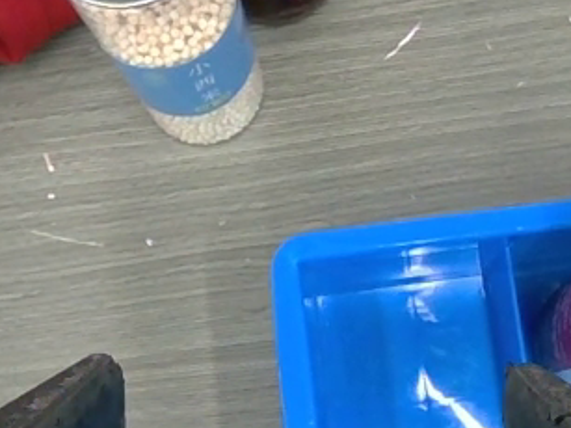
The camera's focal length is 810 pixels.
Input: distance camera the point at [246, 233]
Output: 15.4 inches
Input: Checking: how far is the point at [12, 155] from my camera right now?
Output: 16.3 inches
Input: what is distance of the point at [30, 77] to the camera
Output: 16.7 inches
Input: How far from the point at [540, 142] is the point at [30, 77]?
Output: 10.2 inches
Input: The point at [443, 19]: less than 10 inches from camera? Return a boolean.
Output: False
